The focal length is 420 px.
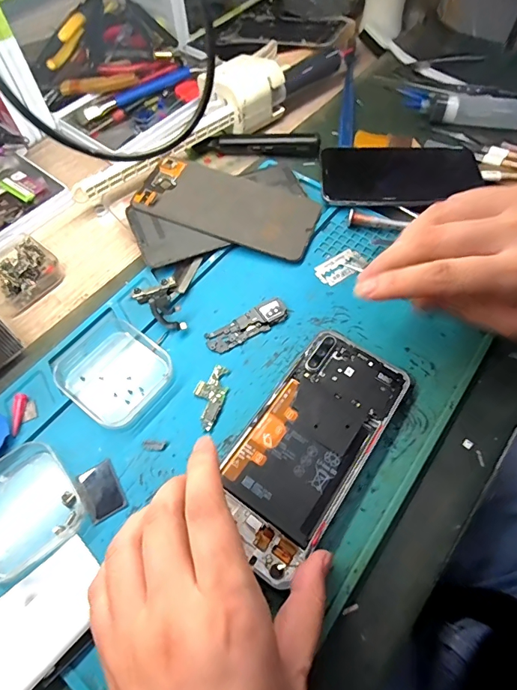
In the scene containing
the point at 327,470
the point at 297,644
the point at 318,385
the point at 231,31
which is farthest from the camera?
the point at 231,31

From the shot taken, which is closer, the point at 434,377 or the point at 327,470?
the point at 327,470

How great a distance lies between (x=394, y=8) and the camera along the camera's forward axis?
0.487 meters

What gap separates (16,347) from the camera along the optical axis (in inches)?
11.73

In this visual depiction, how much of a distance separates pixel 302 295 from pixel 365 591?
199 mm

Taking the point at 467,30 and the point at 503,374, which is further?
the point at 467,30

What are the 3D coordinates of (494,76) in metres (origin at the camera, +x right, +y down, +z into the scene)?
(0.260, -0.296, 0.468)

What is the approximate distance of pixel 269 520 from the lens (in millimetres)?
239

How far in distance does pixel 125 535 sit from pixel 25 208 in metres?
0.315

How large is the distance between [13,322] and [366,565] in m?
0.299

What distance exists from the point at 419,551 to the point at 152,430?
0.175 m

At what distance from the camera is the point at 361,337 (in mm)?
307

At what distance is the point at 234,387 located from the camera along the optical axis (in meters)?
0.289

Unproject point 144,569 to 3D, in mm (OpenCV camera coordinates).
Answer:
(-50, 99, 186)

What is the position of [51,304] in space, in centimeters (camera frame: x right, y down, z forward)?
(-16.3, -3.2, 33.3)

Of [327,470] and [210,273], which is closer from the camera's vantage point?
[327,470]

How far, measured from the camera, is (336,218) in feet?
1.202

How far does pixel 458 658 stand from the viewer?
36.8 cm

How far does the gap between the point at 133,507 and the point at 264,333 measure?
14.4 cm

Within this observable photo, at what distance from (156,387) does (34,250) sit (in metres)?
0.164

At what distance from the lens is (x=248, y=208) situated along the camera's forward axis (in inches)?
14.20

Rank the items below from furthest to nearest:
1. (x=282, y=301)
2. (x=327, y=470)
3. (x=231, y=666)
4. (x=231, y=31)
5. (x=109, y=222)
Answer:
1. (x=231, y=31)
2. (x=109, y=222)
3. (x=282, y=301)
4. (x=327, y=470)
5. (x=231, y=666)

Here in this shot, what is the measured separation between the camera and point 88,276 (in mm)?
350
